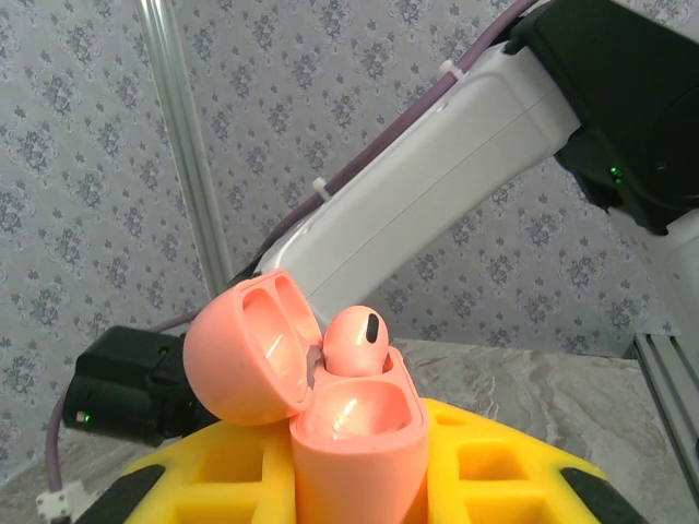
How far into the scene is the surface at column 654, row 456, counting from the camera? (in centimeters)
roughly 42.7 cm
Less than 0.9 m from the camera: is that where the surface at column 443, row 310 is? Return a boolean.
true
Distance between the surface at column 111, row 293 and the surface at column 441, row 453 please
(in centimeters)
roughly 69.3 cm
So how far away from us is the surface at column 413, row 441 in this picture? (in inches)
roughly 2.4 in
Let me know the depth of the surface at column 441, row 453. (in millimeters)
roughly 70 mm
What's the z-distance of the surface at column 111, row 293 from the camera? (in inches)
roughly 25.7 in
